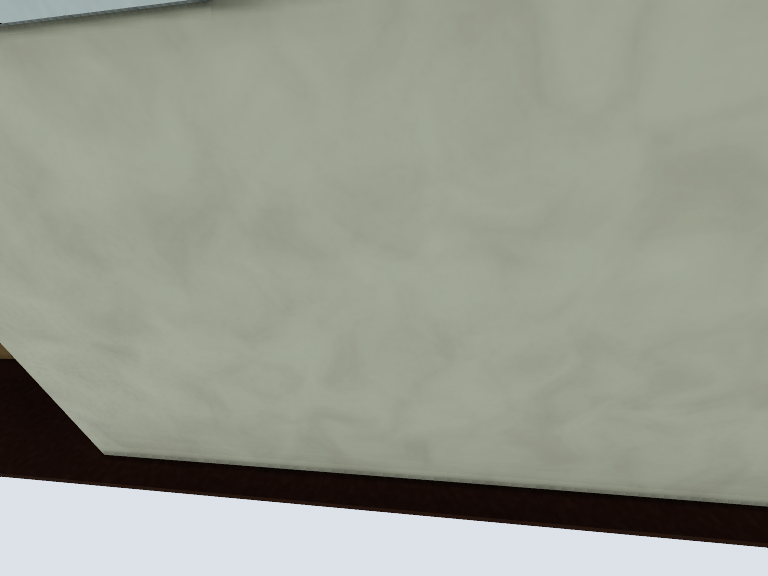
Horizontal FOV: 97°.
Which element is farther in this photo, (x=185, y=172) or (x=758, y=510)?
(x=758, y=510)

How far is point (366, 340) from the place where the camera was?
62.01 inches

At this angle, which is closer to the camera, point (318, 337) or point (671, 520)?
point (318, 337)

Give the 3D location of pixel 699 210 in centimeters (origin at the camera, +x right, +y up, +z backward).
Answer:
(101.8, 25.0, -109.3)

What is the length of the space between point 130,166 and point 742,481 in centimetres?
327.9

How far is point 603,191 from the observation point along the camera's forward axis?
109.5 cm

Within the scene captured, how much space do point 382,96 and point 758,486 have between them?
108.22 inches

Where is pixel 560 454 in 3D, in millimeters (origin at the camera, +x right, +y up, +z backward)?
(981, -925, -1883)

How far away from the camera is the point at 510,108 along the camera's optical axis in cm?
99.7

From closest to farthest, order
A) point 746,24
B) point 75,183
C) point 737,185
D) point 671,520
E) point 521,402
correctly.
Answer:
point 746,24 < point 737,185 < point 75,183 < point 521,402 < point 671,520

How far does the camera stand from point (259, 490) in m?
2.21

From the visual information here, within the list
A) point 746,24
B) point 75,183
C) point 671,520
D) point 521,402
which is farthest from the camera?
point 671,520

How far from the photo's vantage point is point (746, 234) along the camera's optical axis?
1118 mm

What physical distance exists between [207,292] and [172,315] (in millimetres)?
271

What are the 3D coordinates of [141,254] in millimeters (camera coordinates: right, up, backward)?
(-1037, 143, -1449)

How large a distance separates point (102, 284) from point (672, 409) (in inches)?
107.38

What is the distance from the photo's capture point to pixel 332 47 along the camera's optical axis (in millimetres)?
964

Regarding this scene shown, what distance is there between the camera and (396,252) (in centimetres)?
130.3

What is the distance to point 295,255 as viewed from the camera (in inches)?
53.65

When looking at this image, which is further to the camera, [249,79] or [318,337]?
[318,337]

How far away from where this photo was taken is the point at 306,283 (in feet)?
4.70

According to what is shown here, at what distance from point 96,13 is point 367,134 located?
834mm

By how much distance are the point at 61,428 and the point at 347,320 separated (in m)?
2.91
